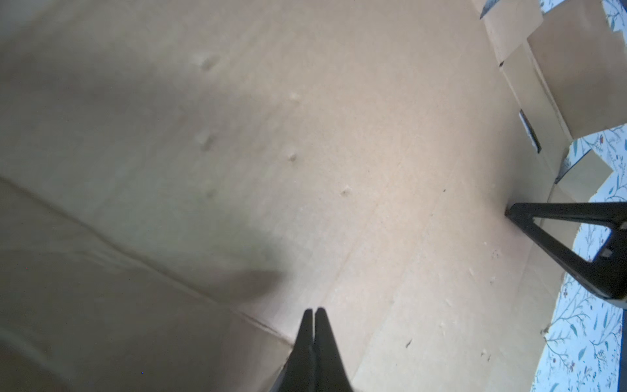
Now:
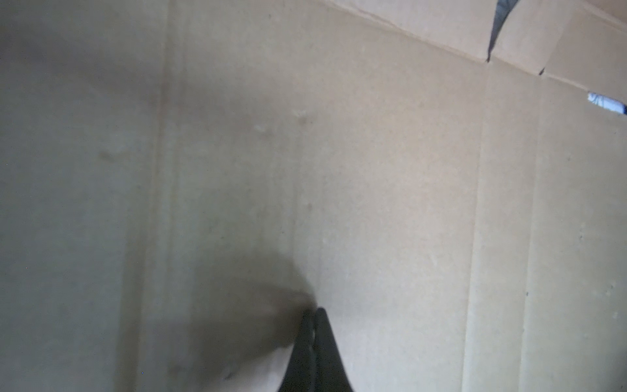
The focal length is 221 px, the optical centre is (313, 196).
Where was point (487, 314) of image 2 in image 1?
[377, 148]
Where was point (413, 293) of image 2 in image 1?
[297, 110]
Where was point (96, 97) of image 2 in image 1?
out of view
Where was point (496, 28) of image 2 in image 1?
out of view
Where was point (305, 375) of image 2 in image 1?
on the gripper
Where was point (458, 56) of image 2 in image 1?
out of view
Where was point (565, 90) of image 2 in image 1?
out of view
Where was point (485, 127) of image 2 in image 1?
out of view
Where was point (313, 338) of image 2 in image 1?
on the gripper
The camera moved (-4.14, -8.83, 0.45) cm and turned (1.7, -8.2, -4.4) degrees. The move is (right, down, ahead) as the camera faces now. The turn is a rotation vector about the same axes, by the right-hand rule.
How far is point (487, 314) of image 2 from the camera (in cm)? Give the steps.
In image 1: (377, 148)
Lens distortion: small, but non-square pixels can throw off triangulation
Depth ≈ 13.4 cm
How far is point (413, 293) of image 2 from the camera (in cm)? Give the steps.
In image 1: (297, 110)
Lens distortion: small
Without the rotation = (297, 110) rotated by (-1.7, 8.2, 4.4) degrees = (335, 118)
Shift in y = 118 - 293 = -175 px
Pixels from centre = 118 - 196 = -78 px
Depth = (focal length * move down - pixels from centre * move ahead) / shift = (221 * (-8.83) - (-78) * 0.45) / (-175) = (-1951.43 - (-35.1)) / (-175) = -1916.33 / (-175) = 11.0 cm
